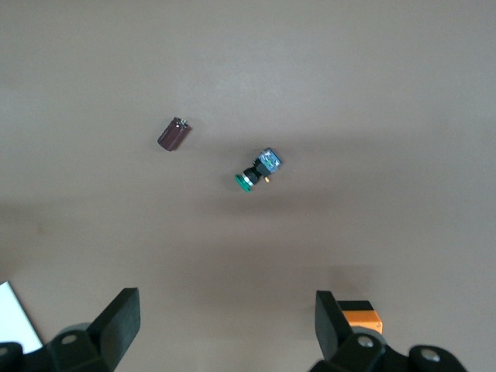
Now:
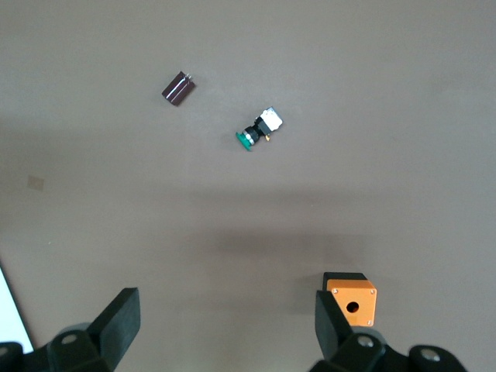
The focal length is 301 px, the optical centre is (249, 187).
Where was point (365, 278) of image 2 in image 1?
[371, 307]
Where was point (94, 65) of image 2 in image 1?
[88, 114]
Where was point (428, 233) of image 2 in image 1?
[435, 261]
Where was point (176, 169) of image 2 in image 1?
[178, 211]
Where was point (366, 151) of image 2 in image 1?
[369, 184]
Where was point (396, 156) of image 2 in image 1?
[400, 187]
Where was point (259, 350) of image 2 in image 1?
out of view
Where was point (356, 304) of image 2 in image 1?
hidden
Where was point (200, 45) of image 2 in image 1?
[192, 87]
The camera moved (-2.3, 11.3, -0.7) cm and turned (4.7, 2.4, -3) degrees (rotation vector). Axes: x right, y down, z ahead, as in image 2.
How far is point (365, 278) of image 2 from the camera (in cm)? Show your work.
Match in image 1: (371, 307)
Lens distortion: small
With the camera's turn undone = (371, 307) rotated by (-4.7, -2.4, 3) degrees = (354, 341)
Disparity in y = 341 - 278 = 63 px
Pixels from centre = 341 - 187 = 154 px
Depth = (focal length × move down - pixels from centre × move ahead) / disparity = (301 × 11.3 - 154 × (-0.7)) / 63 = (3401.3 - (-107.8)) / 63 = 3509.1 / 63 = 55.7 cm
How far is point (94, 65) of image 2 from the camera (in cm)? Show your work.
Match in image 1: (88, 114)
Lens distortion: small
With the camera's turn undone = (88, 114) rotated by (-4.7, -2.4, 3) degrees = (78, 130)
Disparity in y = 130 - 65 = 65 px
Pixels from centre = 130 - 187 = -57 px
Depth = (focal length × move down - pixels from centre × move ahead) / disparity = (301 × 11.3 - (-57) × (-0.7)) / 65 = (3401.3 - 39.9) / 65 = 3361.4 / 65 = 51.7 cm
